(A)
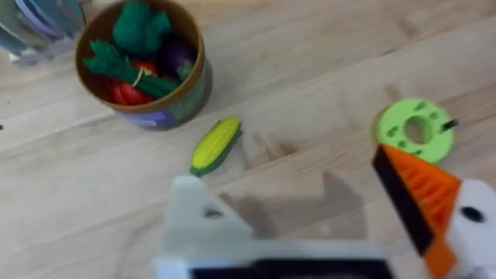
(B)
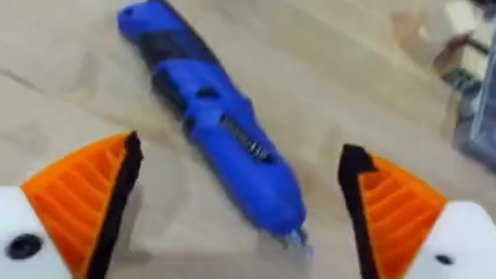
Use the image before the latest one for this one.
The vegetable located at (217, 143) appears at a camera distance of 13.7 inches.
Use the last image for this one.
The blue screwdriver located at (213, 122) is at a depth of 12.6 inches.
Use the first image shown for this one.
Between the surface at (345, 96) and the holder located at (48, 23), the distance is 16.2 inches.
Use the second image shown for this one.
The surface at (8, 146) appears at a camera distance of 11.9 inches.
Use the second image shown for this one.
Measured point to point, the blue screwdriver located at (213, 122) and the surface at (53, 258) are 7.3 inches apart.
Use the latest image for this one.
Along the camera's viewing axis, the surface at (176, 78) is 12.8 inches out.
